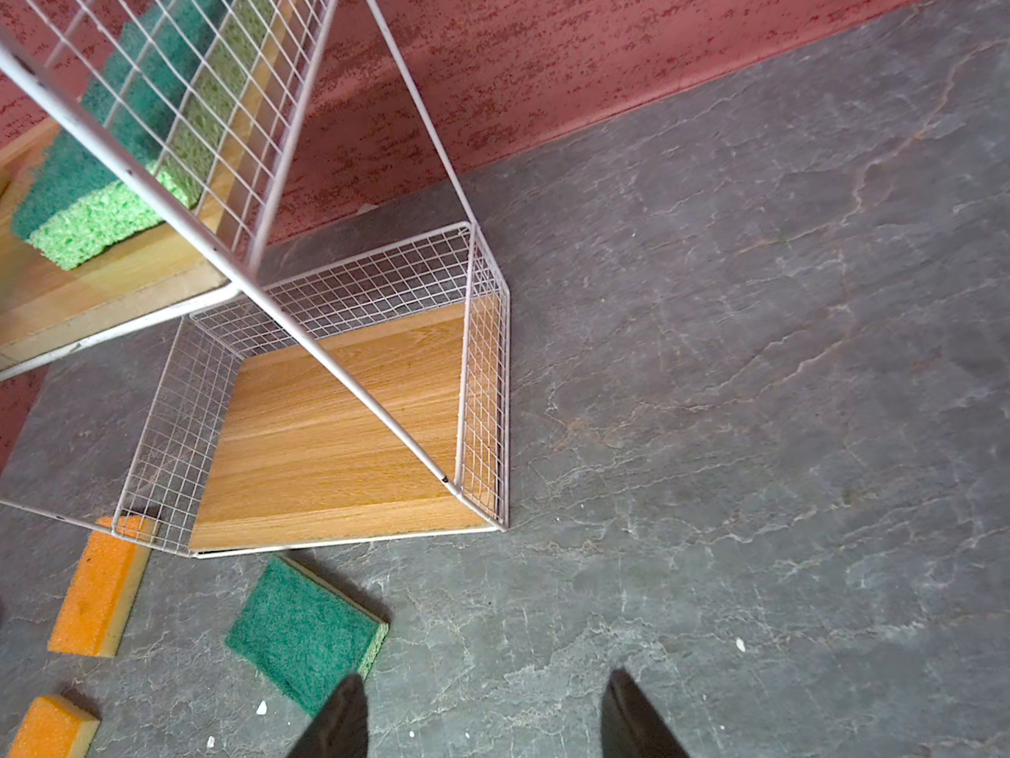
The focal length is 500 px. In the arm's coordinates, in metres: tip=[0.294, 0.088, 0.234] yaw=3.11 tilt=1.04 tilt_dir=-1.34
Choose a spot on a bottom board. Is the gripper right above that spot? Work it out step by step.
Bottom board: at (316, 476)
Going straight down, the gripper lands at: (635, 717)
Error right in the image ≈ -0.229 m
Error up in the image ≈ 0.167 m
Image right, in the arm's axes = (cos(yaw), sin(yaw)) = (cos(3.11), sin(3.11)) = (-1.000, 0.032)
Image up, in the arm's axes = (-sin(yaw), cos(yaw)) = (-0.032, -1.000)
Move = error right × image right + error up × image up = -0.229 × (-1.000, 0.032) + 0.167 × (-0.032, -1.000) = (0.224, -0.174) m
Target = tip + move = (0.294, 0.088) + (0.224, -0.174) = (0.518, -0.086) m
Length of the move = √(0.224² + (-0.174)²) = 0.284 m
Lined up (within 0.02 m)? 0.284 ≥ 0.02, so no
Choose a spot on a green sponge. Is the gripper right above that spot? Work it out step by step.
Green sponge: at (306, 635)
Going straight down, the gripper lands at: (635, 717)
Error right in the image ≈ -0.215 m
Error up in the image ≈ 0.049 m
Image right, in the arm's axes = (cos(yaw), sin(yaw)) = (cos(3.11), sin(3.11)) = (-1.000, 0.032)
Image up, in the arm's axes = (-sin(yaw), cos(yaw)) = (-0.032, -1.000)
Move = error right × image right + error up × image up = -0.215 × (-1.000, 0.032) + 0.049 × (-0.032, -1.000) = (0.213, -0.056) m
Target = tip + move = (0.294, 0.088) + (0.213, -0.056) = (0.507, 0.032) m
Length of the move = √(0.213² + (-0.056)²) = 0.220 m
Lined up (within 0.02 m)? 0.220 ≥ 0.02, so no
